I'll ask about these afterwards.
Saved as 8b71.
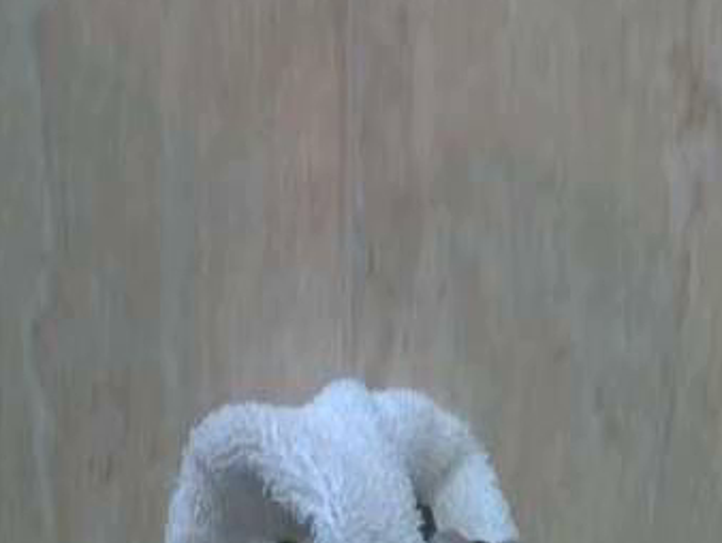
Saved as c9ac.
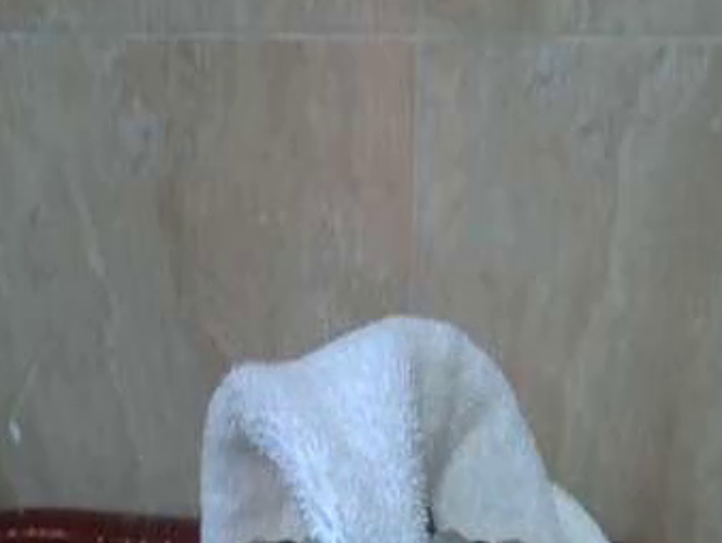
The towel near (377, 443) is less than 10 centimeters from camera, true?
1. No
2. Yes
1
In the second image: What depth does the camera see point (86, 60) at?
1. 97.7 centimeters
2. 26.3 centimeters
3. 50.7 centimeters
2
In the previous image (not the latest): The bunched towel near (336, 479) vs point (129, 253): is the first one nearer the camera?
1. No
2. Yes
2
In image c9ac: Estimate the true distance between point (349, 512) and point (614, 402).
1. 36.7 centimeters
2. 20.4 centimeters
2
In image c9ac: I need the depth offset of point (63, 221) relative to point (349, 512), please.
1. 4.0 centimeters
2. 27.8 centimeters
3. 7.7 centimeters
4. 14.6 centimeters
4
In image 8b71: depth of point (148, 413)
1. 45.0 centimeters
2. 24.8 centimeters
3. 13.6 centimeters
2
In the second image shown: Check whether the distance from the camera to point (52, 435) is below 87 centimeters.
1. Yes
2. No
1
